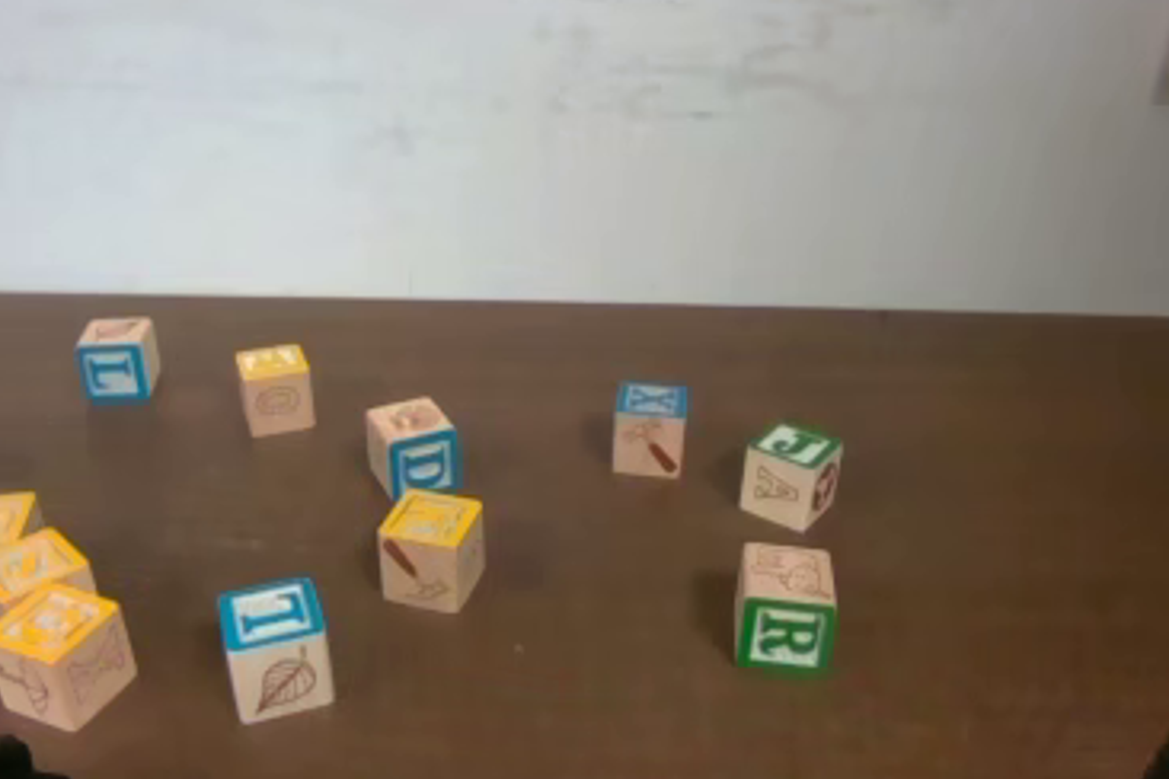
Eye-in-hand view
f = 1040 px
(1) Hey, how wide's the cube located at (59, 649), in m?
Solution: Approx. 0.045 meters.
